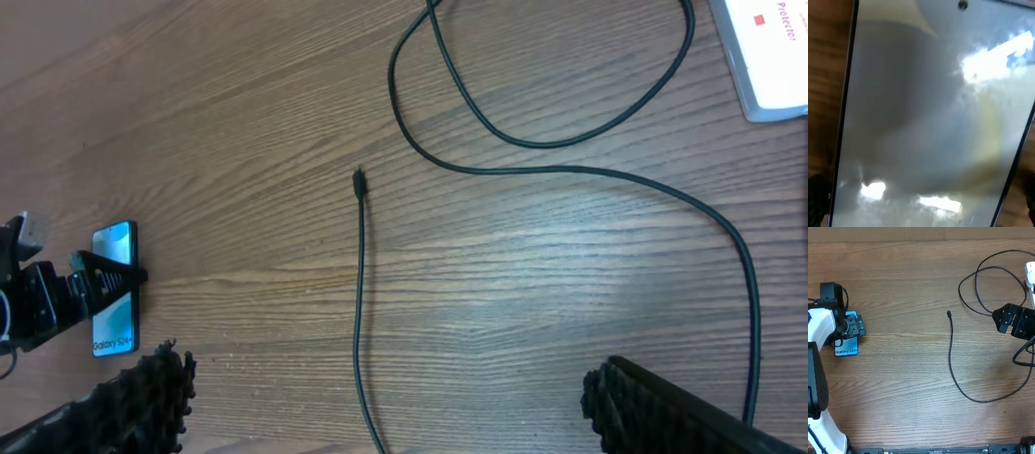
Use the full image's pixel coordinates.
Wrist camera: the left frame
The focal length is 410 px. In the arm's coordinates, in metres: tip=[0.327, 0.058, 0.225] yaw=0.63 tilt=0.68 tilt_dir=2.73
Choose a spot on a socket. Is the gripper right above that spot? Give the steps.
Socket: at (767, 51)
Going straight down, the gripper lands at: (520, 314)
Offset right in the image ≈ 0.157 m
Offset up in the image ≈ 0.166 m
Image right, in the arm's axes = (cos(yaw), sin(yaw)) = (cos(0.63), sin(0.63)) = (0.808, 0.589)
Image up, in the arm's axes = (-sin(yaw), cos(yaw)) = (-0.589, 0.808)
Move = offset right × image right + offset up × image up = 0.157 × (0.808, 0.589) + 0.166 × (-0.589, 0.808) = (0.029, 0.227) m
Goal = tip + move = (0.327, 0.058) + (0.029, 0.227) = (0.356, 0.285) m
Distance to move = √(0.029² + 0.227²) = 0.229 m
Lined up (within 0.02 m)? 0.229 ≥ 0.02, so no
